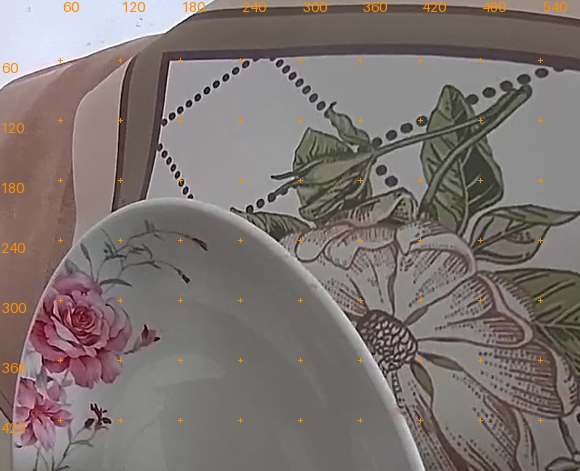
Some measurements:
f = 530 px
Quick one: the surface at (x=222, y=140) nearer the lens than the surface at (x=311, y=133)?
nope
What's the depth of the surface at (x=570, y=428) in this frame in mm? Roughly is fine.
97 mm
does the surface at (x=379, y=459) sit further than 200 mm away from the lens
nope
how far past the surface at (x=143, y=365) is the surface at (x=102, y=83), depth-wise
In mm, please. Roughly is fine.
45 mm
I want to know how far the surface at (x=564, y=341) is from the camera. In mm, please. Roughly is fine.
103 mm
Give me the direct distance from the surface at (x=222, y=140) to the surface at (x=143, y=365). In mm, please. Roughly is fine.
85 mm
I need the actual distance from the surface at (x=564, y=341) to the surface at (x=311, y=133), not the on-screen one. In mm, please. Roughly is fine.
96 mm
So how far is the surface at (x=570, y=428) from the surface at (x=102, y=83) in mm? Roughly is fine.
231 mm
